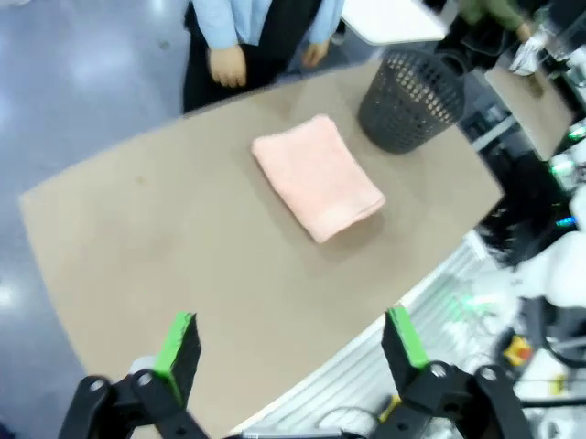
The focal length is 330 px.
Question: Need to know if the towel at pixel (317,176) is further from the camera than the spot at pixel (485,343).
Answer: no

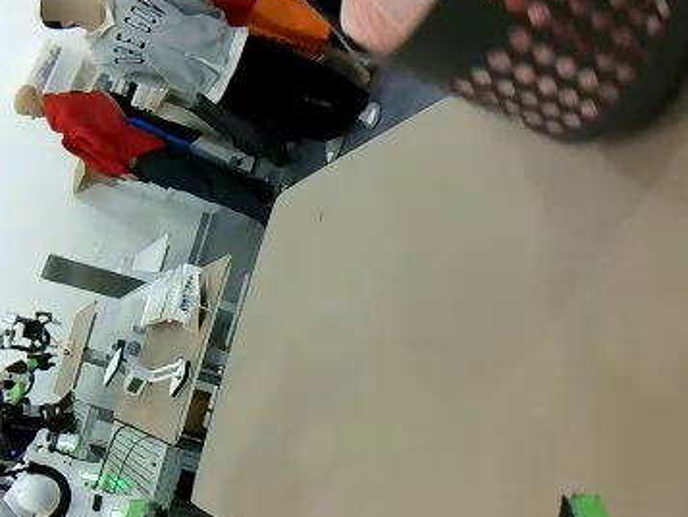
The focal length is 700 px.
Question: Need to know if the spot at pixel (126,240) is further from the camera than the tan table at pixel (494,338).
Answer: yes

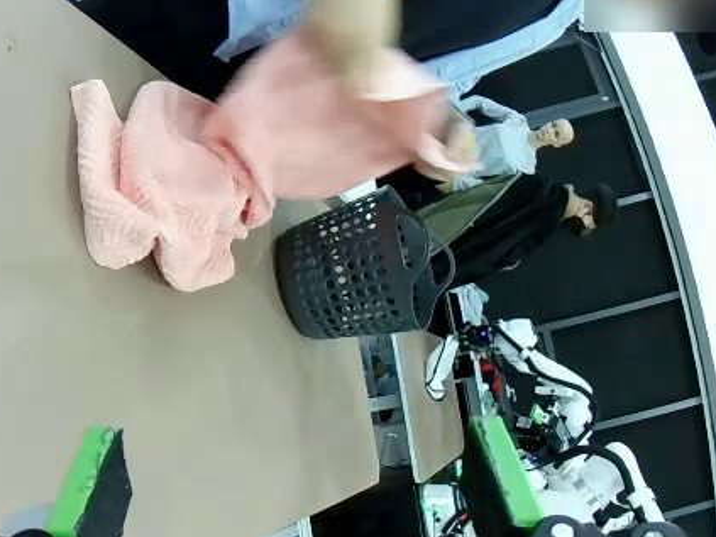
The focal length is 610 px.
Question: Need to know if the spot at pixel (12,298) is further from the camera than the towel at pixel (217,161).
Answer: no

